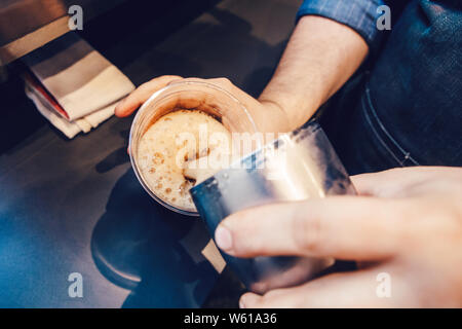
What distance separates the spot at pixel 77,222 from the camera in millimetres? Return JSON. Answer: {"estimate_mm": 267}
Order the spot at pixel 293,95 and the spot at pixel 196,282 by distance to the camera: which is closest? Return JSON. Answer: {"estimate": "spot at pixel 196,282"}
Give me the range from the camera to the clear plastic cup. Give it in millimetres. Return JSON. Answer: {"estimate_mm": 261}
